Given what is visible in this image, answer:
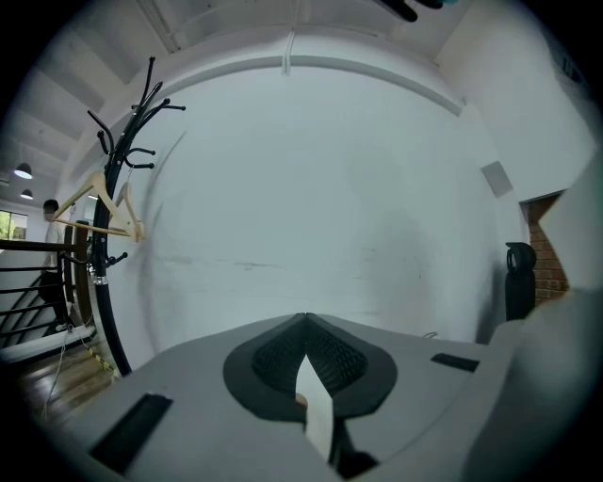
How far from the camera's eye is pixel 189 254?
41.6 cm

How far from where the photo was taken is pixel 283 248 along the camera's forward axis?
1.386ft

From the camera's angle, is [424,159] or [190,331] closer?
[190,331]

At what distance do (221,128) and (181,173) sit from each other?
0.25 m

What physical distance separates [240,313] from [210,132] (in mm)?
728

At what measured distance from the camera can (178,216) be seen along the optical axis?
42.5 cm

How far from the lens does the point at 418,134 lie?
484mm

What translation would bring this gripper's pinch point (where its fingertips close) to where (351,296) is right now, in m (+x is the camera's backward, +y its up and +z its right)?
(-0.305, -0.114, 0.140)

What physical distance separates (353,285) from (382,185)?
0.36 m

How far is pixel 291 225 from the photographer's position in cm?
42.9

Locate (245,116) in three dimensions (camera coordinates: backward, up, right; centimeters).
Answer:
(-46.2, 53.5, -24.8)

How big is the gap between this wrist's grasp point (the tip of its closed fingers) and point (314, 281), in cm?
31.4

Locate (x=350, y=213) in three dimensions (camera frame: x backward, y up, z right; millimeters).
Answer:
(-437, 93, 146)

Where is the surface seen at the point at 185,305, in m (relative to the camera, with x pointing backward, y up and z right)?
(-0.402, -0.229, -0.429)

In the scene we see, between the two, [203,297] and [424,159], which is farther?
[424,159]

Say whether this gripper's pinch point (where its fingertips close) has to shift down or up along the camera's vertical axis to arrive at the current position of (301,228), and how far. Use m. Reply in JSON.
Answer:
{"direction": "up", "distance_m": 0.096}

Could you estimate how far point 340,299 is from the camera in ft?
1.36

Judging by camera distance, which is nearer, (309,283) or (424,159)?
(309,283)

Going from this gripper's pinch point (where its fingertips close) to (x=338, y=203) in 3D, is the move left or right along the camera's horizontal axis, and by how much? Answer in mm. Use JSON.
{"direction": "right", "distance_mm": 102}

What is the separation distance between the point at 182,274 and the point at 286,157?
55.3cm

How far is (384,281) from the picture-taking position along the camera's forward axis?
422mm

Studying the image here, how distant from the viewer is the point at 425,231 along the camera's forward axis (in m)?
0.44

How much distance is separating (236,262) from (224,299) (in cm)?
13.1

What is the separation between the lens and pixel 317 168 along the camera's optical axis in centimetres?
44.7

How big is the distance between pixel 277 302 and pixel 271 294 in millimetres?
31
